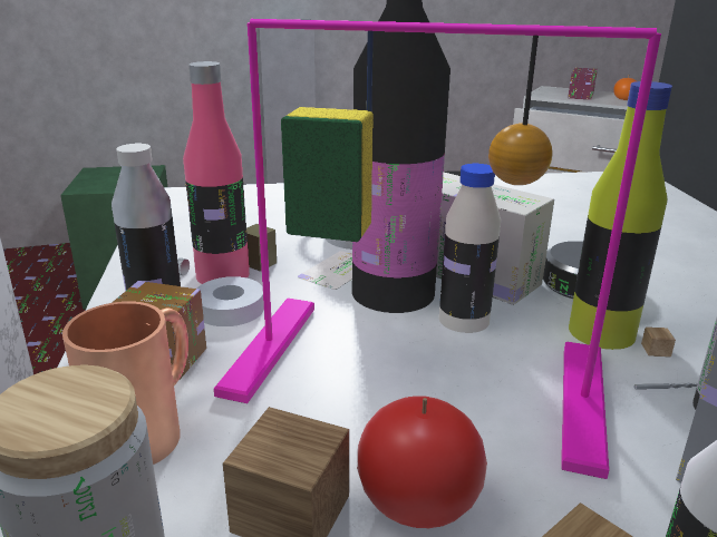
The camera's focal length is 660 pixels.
From where the camera sits, does point column 548, row 213 lie nearer than the bottle seen at column 633, row 234? (yes/no)
No
How much farther from the viewer is point column 570, row 353 than the sponge seen at column 327, row 173?
0.111 meters, approximately.
Does the jar seen at column 71, row 460 or point column 250, row 265 sit farther from the camera?
Point column 250, row 265, by depth.
Distance of point column 623, row 403 from the lens?
Close to 0.538 meters.
Distance between the jar seen at column 71, row 460 and the bottle seen at column 633, row 234 please
About 0.467 meters apart.
